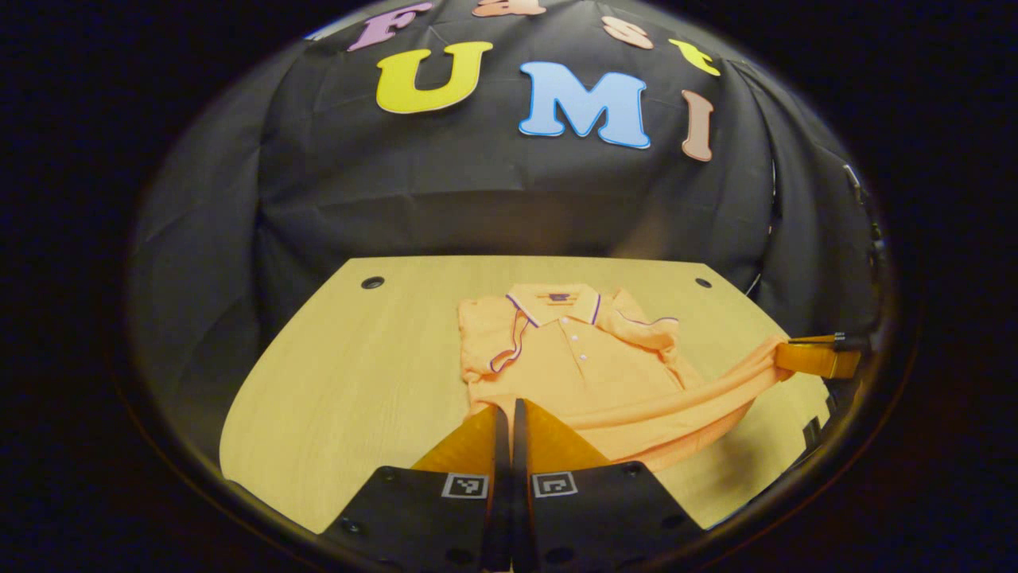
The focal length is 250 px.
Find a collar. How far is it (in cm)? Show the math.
Location: (542, 301)
Endpoints: (515, 305), (600, 304)
Span in pixels = √((600 - 515)² + (305 - 304)²) = 85 px
Physical span ≈ 15.7 cm
Depth = focal length × physical span / span in pixels = 250 × 15.7 / 85 = 46.2 cm
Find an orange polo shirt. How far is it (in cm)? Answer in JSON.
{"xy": [563, 348], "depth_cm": 35.4}
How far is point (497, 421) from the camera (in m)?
0.118
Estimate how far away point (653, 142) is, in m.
0.517
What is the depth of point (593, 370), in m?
0.315
